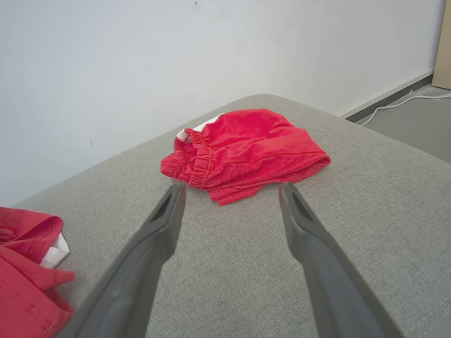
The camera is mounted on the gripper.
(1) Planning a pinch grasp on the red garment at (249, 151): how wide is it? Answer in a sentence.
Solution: It's about 16.9 centimetres across.
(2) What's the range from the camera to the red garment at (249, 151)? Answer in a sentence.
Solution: The depth is 26.0 centimetres.
